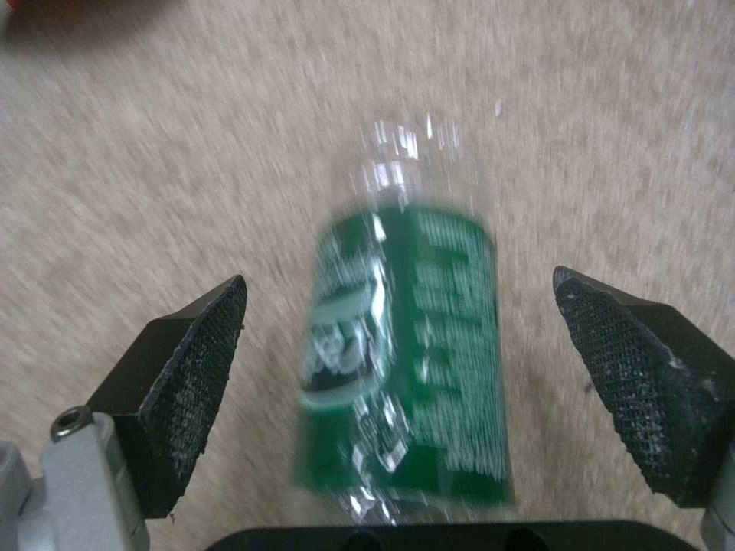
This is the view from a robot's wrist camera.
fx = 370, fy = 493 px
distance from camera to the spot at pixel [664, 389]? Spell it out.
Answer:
Eight centimetres.
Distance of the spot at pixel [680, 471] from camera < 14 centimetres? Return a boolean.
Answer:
True
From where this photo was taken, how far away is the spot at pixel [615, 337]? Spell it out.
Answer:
Ten centimetres.
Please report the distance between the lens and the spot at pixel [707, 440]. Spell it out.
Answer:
Seven centimetres.
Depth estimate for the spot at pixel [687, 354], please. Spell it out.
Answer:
Eight centimetres.
